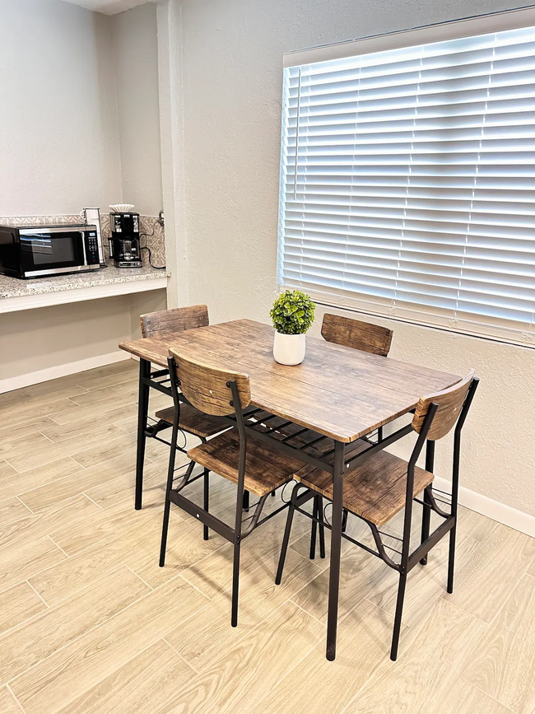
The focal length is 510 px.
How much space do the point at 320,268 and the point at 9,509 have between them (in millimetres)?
2079

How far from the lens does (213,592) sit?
1980 millimetres

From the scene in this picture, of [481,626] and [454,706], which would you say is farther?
[481,626]

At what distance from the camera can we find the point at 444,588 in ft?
6.68

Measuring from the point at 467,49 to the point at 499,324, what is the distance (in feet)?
3.98

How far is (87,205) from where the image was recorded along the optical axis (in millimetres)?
4074

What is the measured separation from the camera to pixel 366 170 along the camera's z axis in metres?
2.67

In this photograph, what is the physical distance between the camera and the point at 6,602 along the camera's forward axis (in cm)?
190

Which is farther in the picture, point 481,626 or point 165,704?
point 481,626

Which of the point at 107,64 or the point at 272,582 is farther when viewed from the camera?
the point at 107,64

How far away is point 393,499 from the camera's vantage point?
5.71 ft

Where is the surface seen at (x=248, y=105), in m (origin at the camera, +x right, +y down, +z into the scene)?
(-0.12, -1.56, 3.15)

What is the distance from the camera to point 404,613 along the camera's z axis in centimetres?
190

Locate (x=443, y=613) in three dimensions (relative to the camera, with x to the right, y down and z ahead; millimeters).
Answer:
(662, 967, 1910)

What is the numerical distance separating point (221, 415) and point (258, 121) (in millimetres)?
2147

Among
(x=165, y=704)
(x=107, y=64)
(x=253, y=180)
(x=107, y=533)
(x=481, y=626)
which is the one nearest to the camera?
(x=165, y=704)

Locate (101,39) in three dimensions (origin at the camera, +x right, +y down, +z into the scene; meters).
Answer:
(-1.27, -2.42, 3.87)

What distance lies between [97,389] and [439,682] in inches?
118

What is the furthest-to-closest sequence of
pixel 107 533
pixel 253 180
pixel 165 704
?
pixel 253 180 → pixel 107 533 → pixel 165 704

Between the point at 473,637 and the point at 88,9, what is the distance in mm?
4532

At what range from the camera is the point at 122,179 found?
424 centimetres

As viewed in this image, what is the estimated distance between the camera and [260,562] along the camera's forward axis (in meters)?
2.14

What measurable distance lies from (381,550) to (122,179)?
370 centimetres
